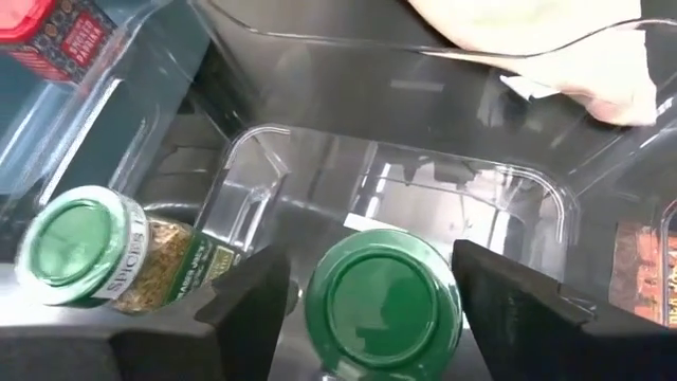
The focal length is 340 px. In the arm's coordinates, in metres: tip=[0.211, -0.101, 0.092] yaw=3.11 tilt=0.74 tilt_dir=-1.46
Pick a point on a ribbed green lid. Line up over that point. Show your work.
Ribbed green lid: at (383, 303)
Spot straight below the gripper: (373, 253)
Error right in the image ≈ 0.003 m
Error up in the image ≈ -0.016 m
Image right, in the arm's axes = (cos(yaw), sin(yaw)) = (cos(3.11), sin(3.11)) = (-1.000, 0.032)
Image up, in the arm's axes = (-sin(yaw), cos(yaw)) = (-0.032, -1.000)
Move = error right * image right + error up * image up = 0.003 * (-1.000, 0.032) + (-0.016) * (-0.032, -1.000) = (-0.002, 0.016) m
Target = tip + move = (0.211, -0.101) + (-0.002, 0.016) = (0.209, -0.085) m
Length of the move = sqrt((-0.002)^2 + 0.016^2) = 0.016 m
Already lined up (within 0.02 m)? 0.016 < 0.02, so yes
